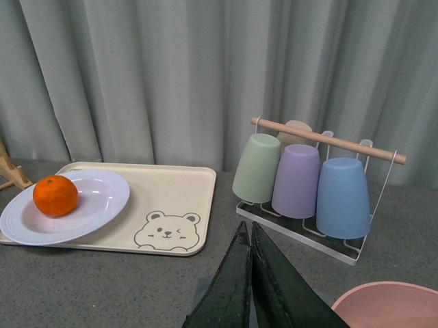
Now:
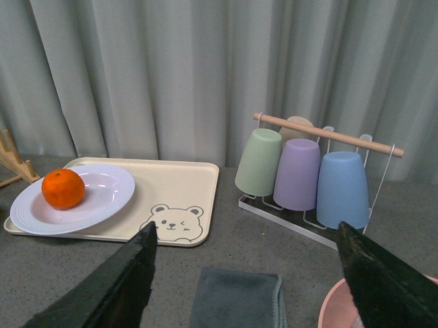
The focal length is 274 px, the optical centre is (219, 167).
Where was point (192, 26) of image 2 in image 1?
[188, 28]
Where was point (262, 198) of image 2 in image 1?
[260, 204]
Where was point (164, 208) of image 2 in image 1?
[160, 215]
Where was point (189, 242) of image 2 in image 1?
[186, 251]
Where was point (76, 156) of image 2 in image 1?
[70, 160]
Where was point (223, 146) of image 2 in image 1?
[220, 150]
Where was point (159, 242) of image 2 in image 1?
[154, 251]
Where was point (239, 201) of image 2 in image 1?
[237, 207]
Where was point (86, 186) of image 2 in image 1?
[79, 192]
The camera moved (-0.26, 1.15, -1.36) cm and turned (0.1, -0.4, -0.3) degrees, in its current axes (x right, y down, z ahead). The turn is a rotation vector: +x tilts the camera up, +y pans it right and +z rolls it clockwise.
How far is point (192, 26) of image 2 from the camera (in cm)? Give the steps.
Match in image 1: (188, 28)
Lens distortion: small
With the camera's turn undone = (188, 28) rotated by (-0.1, 0.4, 0.3) degrees = (191, 29)
Disparity in y = 29 - 26 = 3 px, too small to triangulate
Estimated depth ≈ 52.7 cm
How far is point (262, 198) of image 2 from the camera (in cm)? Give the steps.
Match in image 1: (260, 204)
Lens distortion: small
With the camera's turn undone = (260, 204) rotated by (-0.1, 0.4, 0.3) degrees = (262, 205)
Disparity in y = 205 - 198 = 7 px, too small to triangulate
Estimated depth ≈ 54.7 cm
